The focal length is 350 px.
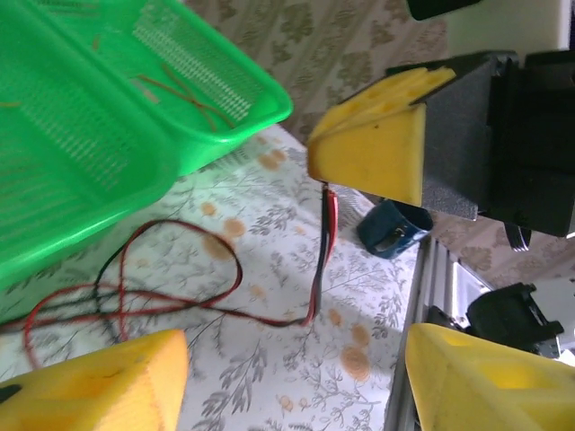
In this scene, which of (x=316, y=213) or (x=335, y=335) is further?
(x=316, y=213)

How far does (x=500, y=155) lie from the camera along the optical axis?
140 millimetres

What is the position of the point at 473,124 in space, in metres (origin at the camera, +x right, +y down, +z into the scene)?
(0.066, -0.033, 0.124)

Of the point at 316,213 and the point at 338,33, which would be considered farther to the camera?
the point at 338,33

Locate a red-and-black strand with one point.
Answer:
[325, 242]

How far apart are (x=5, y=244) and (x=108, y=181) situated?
99 millimetres

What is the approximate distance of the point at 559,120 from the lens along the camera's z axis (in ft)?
0.413

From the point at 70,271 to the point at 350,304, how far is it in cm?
31.6

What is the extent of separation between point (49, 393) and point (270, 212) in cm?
43.0

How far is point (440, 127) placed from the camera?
0.384 ft

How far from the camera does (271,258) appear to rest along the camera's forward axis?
1.417 ft

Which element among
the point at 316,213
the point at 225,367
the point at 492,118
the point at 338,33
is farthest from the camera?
the point at 338,33

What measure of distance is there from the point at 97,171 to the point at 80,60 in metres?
0.104

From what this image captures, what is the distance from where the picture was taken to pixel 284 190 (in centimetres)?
54.6

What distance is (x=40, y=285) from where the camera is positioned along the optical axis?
274 mm

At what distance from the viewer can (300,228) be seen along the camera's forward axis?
503 mm

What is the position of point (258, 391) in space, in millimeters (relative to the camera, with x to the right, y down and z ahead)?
(-29, 157, 311)

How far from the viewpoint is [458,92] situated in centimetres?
11.7
